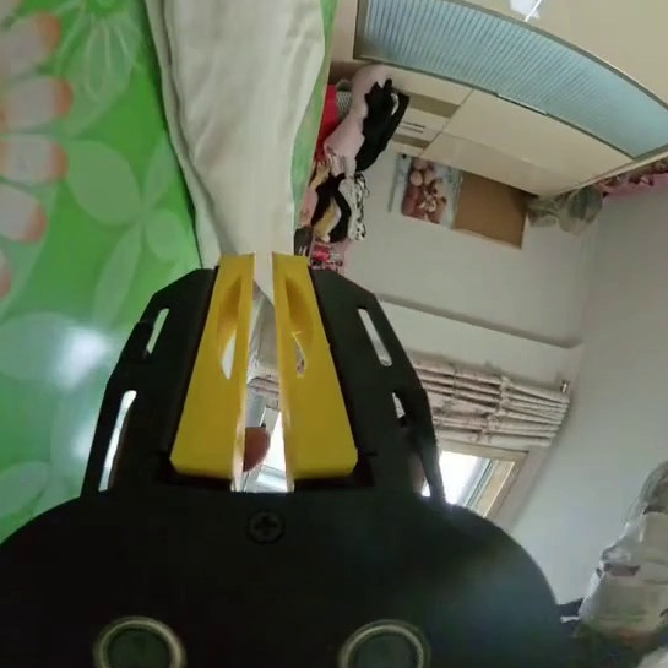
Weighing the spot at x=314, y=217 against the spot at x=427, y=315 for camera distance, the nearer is the spot at x=314, y=217.
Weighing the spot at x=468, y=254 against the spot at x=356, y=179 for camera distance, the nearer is the spot at x=356, y=179.
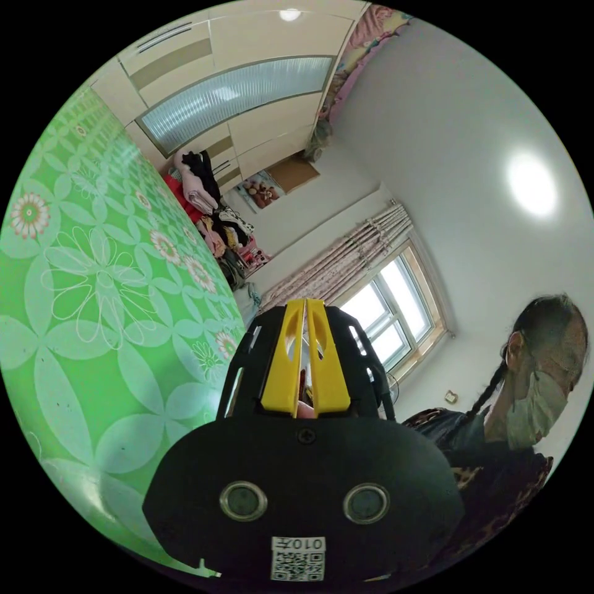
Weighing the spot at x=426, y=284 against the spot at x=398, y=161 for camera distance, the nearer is the spot at x=398, y=161.
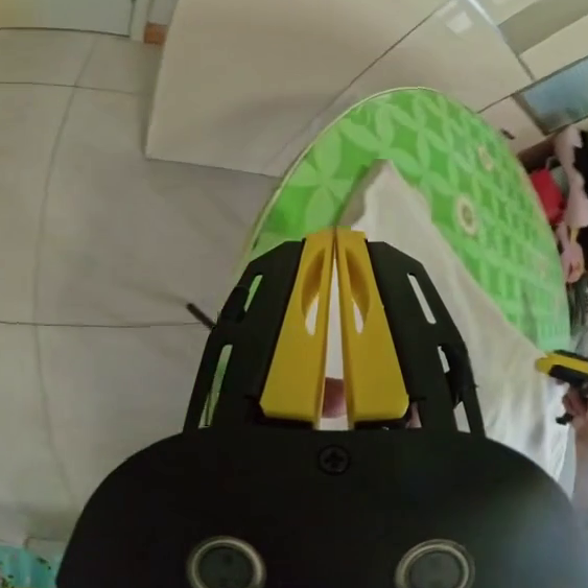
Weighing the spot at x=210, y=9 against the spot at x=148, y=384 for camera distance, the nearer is the spot at x=210, y=9.
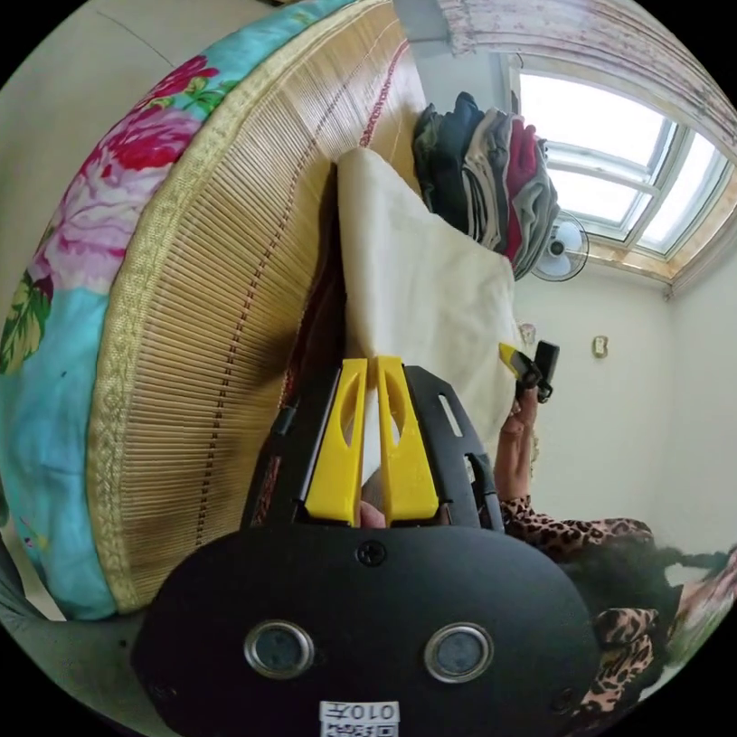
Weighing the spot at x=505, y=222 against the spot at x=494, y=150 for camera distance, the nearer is the spot at x=494, y=150.
